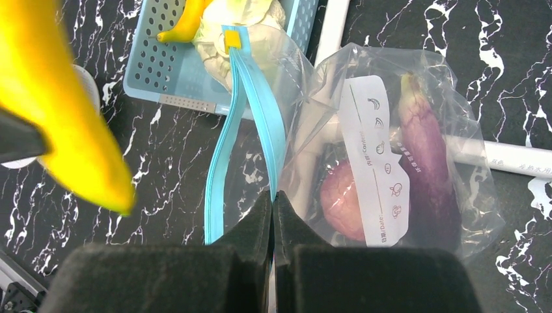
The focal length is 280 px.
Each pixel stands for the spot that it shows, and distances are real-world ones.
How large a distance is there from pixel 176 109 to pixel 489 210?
0.409 m

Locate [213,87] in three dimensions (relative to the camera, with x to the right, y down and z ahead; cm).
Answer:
(-8.8, -10.1, 39.8)

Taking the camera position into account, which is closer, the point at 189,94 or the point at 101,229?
the point at 189,94

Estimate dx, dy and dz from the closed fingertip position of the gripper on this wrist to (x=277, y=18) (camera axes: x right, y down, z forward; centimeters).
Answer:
(0.3, -17.1, 15.4)

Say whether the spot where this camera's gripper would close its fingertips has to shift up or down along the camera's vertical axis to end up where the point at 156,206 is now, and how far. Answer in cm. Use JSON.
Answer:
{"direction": "down", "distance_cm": 5.2}

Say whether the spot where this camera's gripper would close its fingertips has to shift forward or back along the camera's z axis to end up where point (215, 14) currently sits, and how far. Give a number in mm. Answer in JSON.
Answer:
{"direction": "forward", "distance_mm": 169}

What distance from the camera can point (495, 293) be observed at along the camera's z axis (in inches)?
10.55

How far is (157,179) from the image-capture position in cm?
42.8

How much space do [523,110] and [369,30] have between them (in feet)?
0.586

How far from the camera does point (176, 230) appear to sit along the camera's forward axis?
408 mm

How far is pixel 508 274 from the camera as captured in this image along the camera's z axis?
0.872 feet

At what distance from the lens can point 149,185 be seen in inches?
17.02

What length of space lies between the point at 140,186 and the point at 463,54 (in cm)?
46.1

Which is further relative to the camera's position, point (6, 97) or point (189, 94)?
point (189, 94)

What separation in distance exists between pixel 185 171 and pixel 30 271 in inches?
15.40

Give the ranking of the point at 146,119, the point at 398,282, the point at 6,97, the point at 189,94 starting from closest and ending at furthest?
the point at 398,282, the point at 6,97, the point at 189,94, the point at 146,119

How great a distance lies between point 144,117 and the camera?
448mm

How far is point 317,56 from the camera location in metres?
0.325

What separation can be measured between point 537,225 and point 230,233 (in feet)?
1.027

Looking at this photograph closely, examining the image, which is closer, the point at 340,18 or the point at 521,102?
the point at 521,102

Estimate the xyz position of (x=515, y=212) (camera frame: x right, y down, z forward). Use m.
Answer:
(0.229, 0.051, 0.268)

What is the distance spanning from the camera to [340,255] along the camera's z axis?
0.111 feet

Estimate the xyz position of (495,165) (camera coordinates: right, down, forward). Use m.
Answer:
(0.204, 0.005, 0.259)

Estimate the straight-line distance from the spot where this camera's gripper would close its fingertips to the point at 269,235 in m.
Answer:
0.058

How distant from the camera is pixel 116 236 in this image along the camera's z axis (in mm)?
448

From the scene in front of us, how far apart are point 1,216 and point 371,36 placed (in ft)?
2.466

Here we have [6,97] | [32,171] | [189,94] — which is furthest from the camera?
[32,171]
